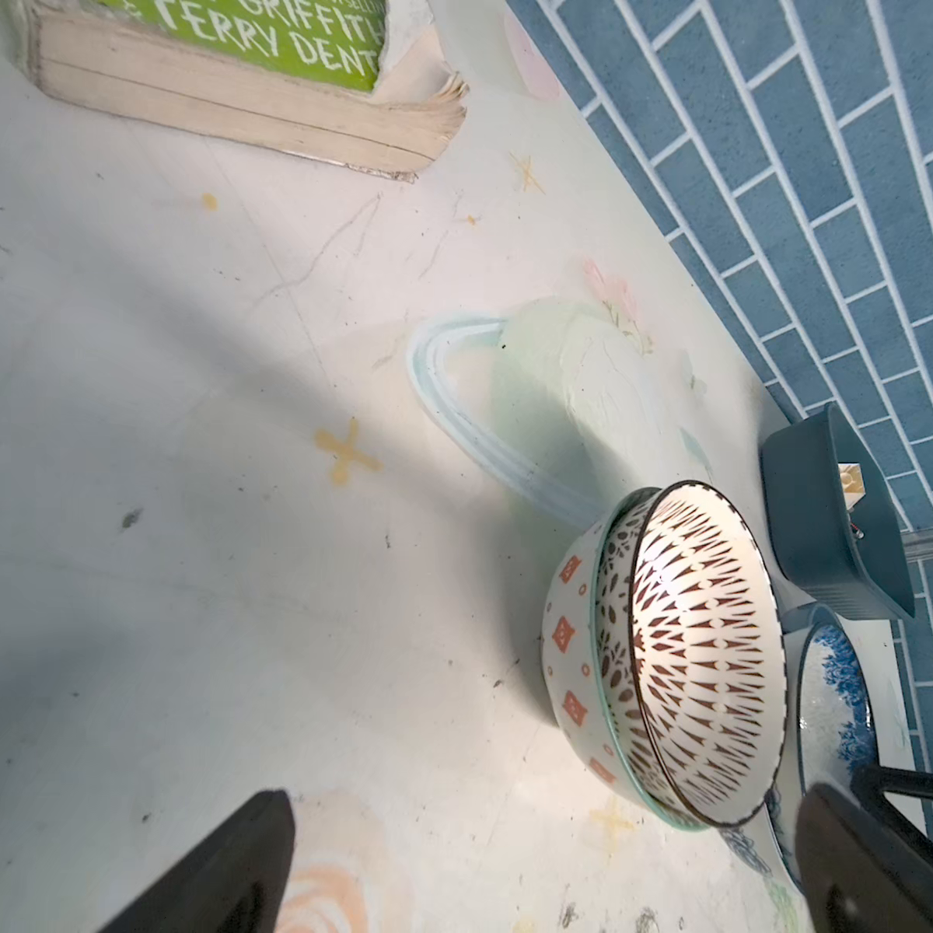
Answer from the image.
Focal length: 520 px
depth of the patterned outer bowl @ (706, 627) (centimetres): 24.2
the patterned outer bowl @ (706, 627) lateral side: right
